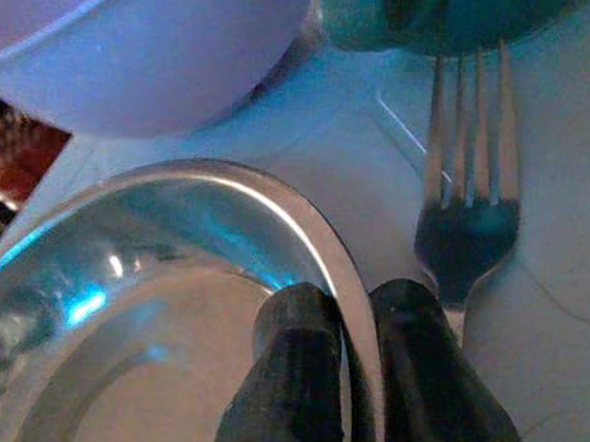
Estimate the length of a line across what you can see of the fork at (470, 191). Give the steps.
True size ≈ 2.4 cm
Endpoints: (424, 186), (518, 197)
Size in the image = √((518 - 424)² + (197 - 186)²) = 95 px
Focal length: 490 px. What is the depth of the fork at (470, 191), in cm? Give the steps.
Depth = focal length × true size / size in the image = 490 × 2.4 / 95 = 12.4 cm
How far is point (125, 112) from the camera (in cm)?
15.6
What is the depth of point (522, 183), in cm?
12.1
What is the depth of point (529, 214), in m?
0.116
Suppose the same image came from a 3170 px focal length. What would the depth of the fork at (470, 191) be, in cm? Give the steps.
Depth = focal length × true size / size in the image = 3170 × 2.4 / 95 = 80.1 cm
